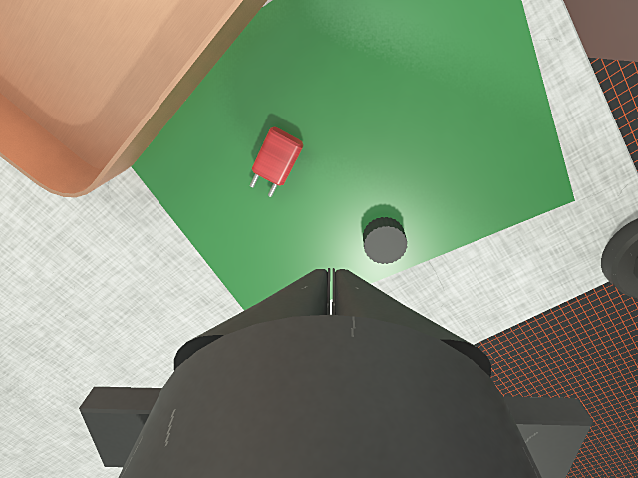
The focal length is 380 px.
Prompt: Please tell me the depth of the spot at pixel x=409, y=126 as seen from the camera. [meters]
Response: 0.333

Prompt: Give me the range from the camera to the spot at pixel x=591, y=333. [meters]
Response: 1.280

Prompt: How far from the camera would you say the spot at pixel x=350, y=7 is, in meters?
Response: 0.293

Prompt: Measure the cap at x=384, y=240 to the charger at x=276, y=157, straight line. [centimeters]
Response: 12.8

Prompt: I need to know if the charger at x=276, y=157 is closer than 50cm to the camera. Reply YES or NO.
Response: YES.

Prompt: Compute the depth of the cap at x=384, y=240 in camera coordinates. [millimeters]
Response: 364

